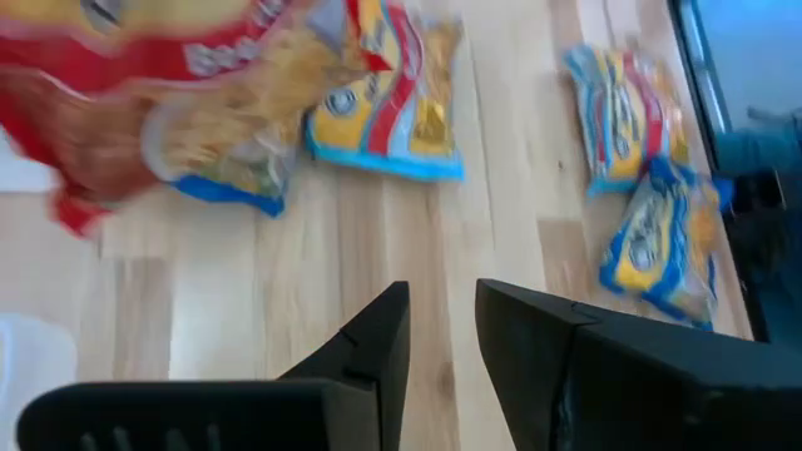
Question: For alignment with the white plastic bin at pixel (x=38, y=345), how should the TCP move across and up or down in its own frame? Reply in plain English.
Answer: Correction is 0.200 metres left and 0.071 metres down.

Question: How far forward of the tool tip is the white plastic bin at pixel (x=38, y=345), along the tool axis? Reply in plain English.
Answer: About 0.078 metres, forward only.

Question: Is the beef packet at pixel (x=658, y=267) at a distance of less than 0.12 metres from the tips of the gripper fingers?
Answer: no

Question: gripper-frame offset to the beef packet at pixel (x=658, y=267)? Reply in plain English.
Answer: You'd move 0.188 metres right, 0.080 metres down and 0.191 metres forward.

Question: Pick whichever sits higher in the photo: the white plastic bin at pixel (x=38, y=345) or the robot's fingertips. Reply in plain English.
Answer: In the photo, the robot's fingertips appear higher than the white plastic bin at pixel (x=38, y=345).

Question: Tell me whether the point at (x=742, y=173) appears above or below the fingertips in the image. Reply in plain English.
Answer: In the image, the point at (x=742, y=173) is above the fingertips.

